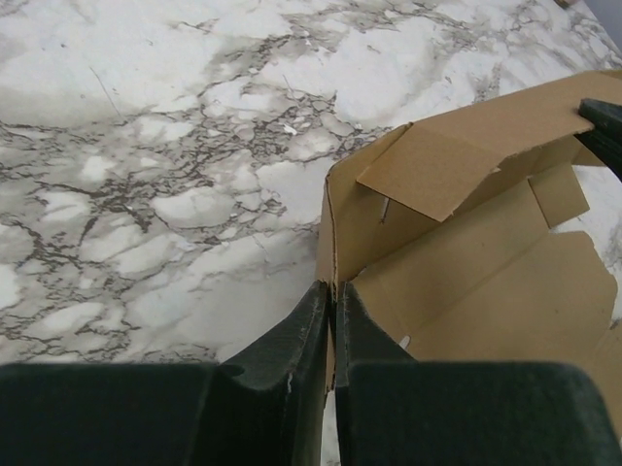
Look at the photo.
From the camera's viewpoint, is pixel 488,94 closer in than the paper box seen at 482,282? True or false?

false

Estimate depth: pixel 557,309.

roughly 12.0 in

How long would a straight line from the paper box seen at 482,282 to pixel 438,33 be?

roughly 9.9 in

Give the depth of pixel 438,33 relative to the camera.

roughly 15.6 in

